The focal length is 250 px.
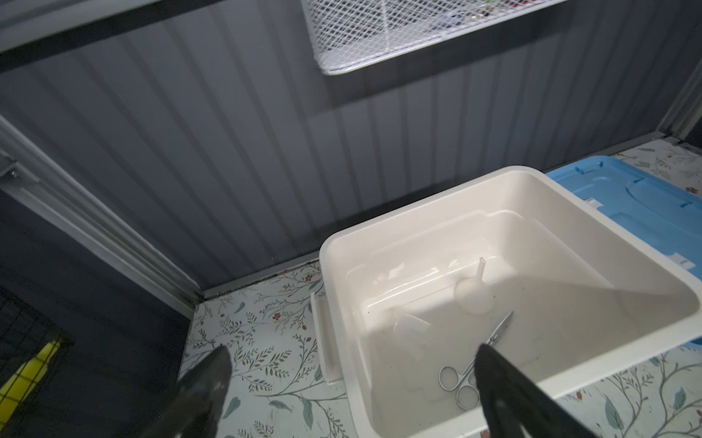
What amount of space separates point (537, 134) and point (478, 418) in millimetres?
552

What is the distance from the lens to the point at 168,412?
0.212 feet

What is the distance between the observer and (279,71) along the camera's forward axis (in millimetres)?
351

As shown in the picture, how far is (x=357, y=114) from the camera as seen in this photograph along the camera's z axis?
41.4cm

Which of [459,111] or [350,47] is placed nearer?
[350,47]

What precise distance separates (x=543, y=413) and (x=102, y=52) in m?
0.48

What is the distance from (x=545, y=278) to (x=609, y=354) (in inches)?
7.43

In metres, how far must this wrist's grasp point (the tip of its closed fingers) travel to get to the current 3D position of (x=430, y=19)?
0.29

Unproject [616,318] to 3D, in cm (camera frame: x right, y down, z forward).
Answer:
(30.2, 10.7, 28.0)

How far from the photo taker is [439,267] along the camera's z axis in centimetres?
44.2

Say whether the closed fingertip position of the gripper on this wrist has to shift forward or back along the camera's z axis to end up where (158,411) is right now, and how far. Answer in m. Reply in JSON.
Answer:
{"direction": "back", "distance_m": 0.030}

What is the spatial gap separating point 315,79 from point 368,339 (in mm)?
394

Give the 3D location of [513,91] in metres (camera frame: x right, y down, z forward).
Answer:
(0.298, -0.219, 0.452)

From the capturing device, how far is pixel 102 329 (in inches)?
15.24

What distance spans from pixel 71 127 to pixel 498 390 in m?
0.53

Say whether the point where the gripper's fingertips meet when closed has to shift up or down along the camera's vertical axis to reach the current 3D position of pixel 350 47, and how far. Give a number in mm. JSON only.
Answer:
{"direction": "up", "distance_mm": 209}

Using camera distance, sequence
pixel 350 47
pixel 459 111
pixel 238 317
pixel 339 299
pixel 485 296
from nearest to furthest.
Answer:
pixel 350 47, pixel 339 299, pixel 485 296, pixel 459 111, pixel 238 317

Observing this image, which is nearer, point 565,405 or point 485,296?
point 565,405

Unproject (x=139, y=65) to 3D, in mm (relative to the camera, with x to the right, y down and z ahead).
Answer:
(-269, -182, 311)

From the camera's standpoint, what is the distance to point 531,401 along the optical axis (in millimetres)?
67

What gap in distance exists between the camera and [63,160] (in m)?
0.36

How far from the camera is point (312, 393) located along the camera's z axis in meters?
0.38

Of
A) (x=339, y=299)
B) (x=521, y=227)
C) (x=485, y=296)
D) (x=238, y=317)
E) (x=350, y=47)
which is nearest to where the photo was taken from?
(x=350, y=47)

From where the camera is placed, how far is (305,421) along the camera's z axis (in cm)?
35.9

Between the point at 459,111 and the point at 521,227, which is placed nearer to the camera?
the point at 521,227

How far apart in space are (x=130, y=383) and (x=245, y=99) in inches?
18.44

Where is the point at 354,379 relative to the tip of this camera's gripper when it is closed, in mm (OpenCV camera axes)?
(4, 86, 131)
